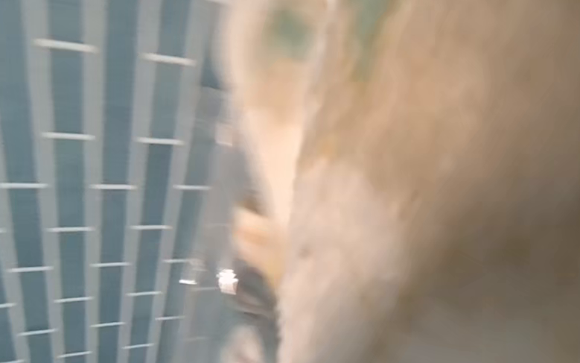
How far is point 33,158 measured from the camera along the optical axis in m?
0.533

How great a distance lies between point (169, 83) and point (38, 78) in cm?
10.6

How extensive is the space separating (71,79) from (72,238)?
7.86 inches

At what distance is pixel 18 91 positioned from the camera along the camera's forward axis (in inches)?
19.11

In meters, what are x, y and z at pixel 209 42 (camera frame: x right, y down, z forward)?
(-0.067, -0.116, 0.480)

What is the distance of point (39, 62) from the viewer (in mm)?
472

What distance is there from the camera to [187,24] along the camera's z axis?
0.463 metres

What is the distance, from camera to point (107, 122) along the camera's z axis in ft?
1.720

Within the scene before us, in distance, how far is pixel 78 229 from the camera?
1.995 ft

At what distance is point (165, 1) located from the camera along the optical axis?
17.68 inches

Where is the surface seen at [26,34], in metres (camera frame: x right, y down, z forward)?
(-0.208, -0.110, 0.455)

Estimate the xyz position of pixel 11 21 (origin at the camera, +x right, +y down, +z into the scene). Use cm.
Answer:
(-21.5, -11.7, 44.6)

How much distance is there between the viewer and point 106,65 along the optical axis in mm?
482

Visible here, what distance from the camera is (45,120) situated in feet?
1.667
